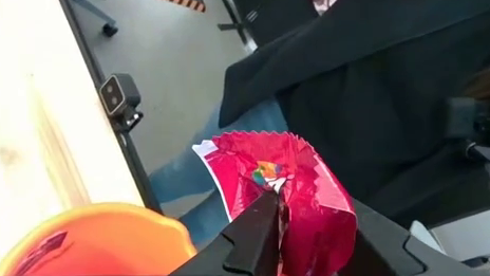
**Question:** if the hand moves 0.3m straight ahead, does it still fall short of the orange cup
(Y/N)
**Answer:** N

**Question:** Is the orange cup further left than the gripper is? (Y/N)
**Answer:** Y

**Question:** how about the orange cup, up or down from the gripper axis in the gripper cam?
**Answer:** down

